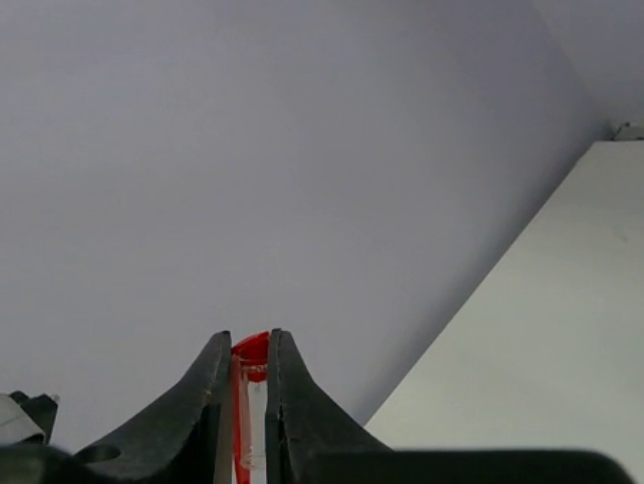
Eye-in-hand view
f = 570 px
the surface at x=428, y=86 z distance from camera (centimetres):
64.6
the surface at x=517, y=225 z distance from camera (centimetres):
71.6
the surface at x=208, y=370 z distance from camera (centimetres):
11.2
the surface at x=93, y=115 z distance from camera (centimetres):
51.4
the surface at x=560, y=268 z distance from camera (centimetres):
61.2
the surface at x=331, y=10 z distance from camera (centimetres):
59.2
